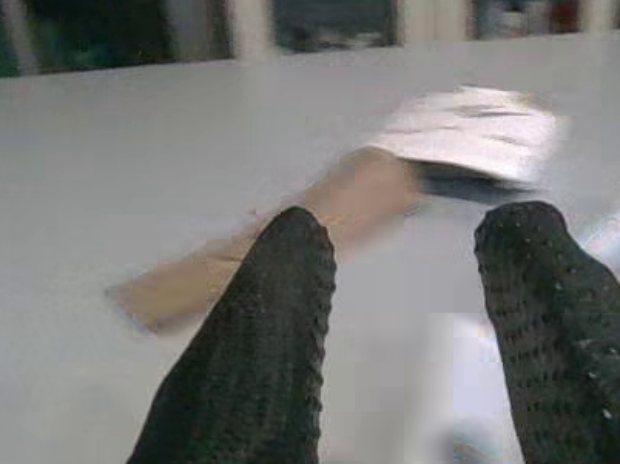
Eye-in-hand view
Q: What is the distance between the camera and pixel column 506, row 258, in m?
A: About 0.091 m.
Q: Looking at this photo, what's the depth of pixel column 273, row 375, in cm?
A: About 6.6 cm.
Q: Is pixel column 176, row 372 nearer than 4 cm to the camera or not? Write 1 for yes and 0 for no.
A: 0
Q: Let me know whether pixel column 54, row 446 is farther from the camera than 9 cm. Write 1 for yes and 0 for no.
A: 1
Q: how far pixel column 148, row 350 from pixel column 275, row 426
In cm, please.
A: About 21.1 cm.
